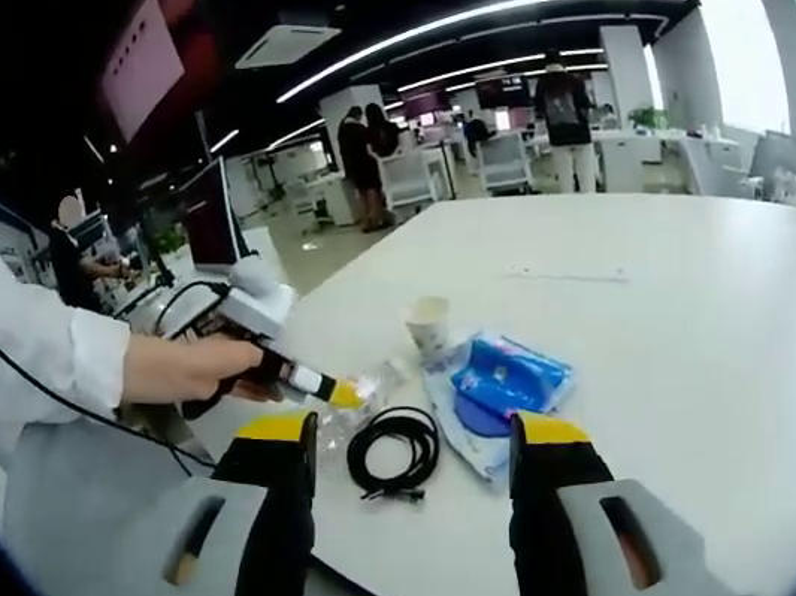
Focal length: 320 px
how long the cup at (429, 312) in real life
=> 9.1 cm
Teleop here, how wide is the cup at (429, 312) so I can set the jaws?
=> 5.2 cm
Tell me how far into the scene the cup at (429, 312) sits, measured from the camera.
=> 45.1 cm
